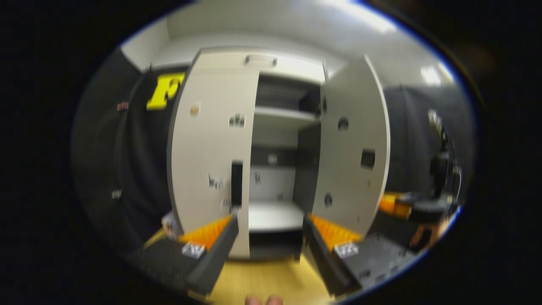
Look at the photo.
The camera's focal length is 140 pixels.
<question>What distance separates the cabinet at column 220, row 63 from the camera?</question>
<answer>0.345 m</answer>
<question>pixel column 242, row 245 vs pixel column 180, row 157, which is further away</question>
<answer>pixel column 242, row 245</answer>
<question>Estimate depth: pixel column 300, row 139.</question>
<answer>0.677 m</answer>
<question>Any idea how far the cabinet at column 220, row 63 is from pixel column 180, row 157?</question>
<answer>0.383 m</answer>
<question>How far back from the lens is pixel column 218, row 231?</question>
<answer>0.104 m</answer>
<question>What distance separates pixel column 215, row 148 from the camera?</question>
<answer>0.363 m</answer>
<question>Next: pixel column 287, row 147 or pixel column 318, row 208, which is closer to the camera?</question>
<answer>pixel column 318, row 208</answer>
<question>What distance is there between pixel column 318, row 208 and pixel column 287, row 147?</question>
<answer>0.410 m</answer>
